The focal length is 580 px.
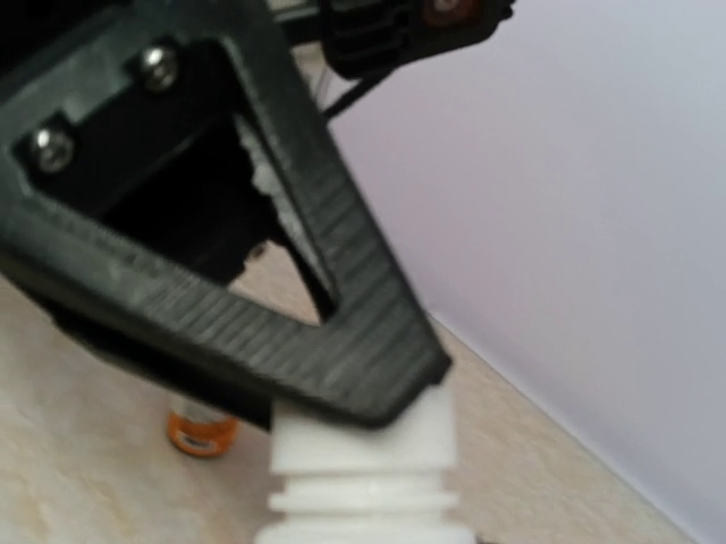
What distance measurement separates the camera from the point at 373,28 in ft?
0.437

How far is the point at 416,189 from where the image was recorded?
0.794 m

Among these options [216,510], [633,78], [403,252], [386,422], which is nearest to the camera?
[386,422]

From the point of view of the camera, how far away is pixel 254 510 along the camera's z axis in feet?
1.277

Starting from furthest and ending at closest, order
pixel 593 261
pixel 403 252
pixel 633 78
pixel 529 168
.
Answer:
pixel 403 252 > pixel 529 168 > pixel 593 261 > pixel 633 78

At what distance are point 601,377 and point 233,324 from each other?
0.638 m

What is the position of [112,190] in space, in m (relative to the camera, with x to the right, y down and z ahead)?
(-0.040, -0.013, 0.090)

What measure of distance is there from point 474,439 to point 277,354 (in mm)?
520

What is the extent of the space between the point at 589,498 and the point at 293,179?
0.566 meters

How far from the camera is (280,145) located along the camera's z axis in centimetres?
8.2

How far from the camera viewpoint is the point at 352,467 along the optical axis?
2.89 inches

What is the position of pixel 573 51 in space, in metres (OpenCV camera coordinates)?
(0.248, -0.254, 0.618)

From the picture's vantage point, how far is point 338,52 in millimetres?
136

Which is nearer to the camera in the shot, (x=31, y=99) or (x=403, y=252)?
(x=31, y=99)

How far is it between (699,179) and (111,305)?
2.001 ft

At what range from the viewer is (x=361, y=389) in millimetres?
72

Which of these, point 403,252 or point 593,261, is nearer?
point 593,261

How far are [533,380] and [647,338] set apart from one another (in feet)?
0.504

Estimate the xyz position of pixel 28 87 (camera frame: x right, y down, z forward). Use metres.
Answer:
(-0.049, -0.027, 0.077)

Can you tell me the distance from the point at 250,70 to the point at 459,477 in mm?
477

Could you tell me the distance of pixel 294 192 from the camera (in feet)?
0.264

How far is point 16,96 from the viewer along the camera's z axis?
7.6cm

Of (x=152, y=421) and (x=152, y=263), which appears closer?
(x=152, y=263)
